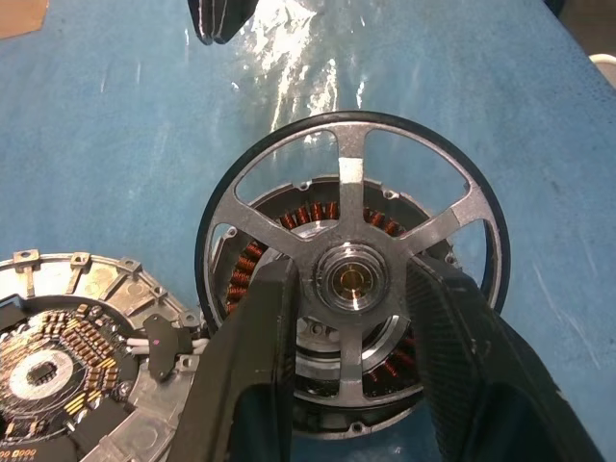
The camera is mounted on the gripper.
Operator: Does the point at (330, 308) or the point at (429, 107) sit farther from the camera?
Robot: the point at (429, 107)
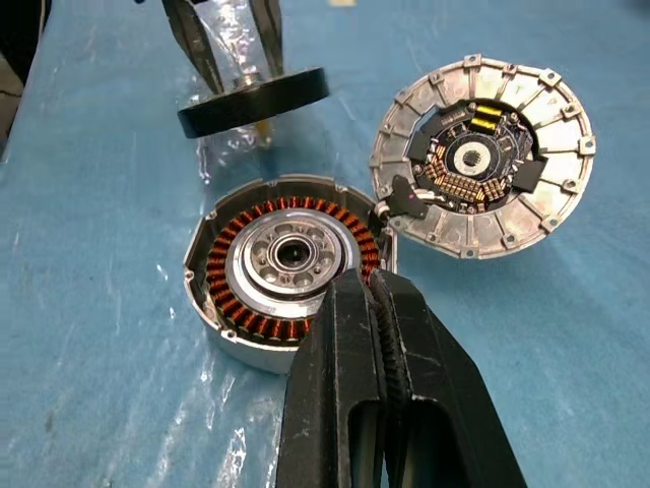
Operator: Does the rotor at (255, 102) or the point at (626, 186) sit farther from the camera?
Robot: the point at (626, 186)
